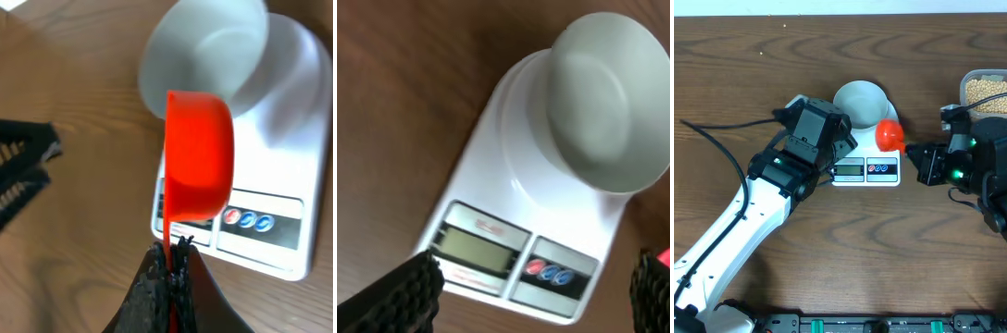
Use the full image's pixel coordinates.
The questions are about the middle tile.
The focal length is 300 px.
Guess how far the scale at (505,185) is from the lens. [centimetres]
About 22.4 centimetres.
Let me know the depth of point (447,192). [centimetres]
About 21.3 centimetres.
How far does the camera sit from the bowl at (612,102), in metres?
About 0.241 metres.
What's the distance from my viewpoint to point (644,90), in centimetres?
About 22.6 centimetres.
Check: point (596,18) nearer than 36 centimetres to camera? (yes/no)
Yes.
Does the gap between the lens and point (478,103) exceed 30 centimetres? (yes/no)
No.
